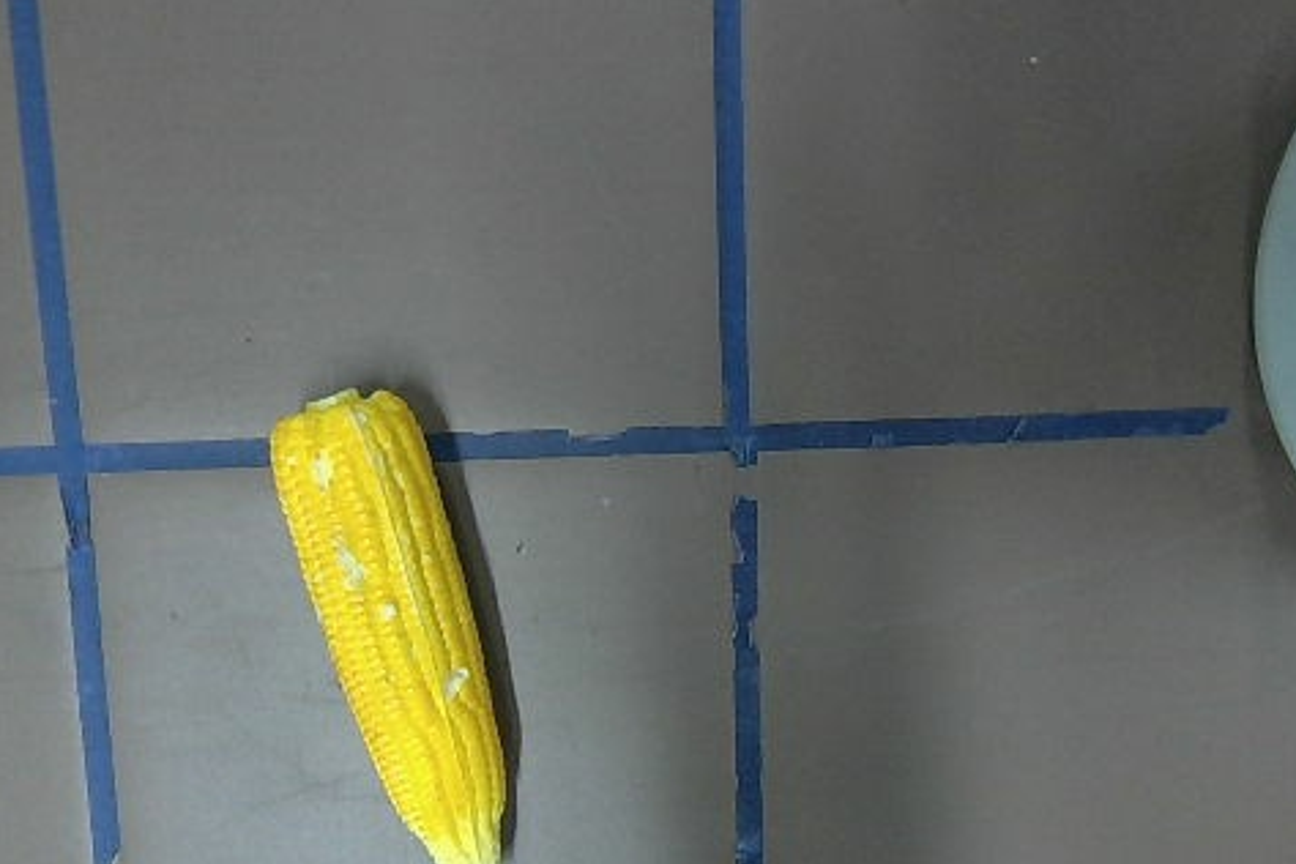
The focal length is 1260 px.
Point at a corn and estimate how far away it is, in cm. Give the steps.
Position in the image: (362, 507)
Opposite edges: (338, 668), (474, 628)
Size in the image = sqrt((474 - 338)^2 + (668 - 628)^2) = 142 px
Real size: about 4.7 cm
Distance from the camera = focal length * real size / size in the image = 1260 * 4.7 / 142 = 41.7 cm
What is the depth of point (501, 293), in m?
0.452
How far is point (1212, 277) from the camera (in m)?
0.468
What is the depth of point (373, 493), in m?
0.412
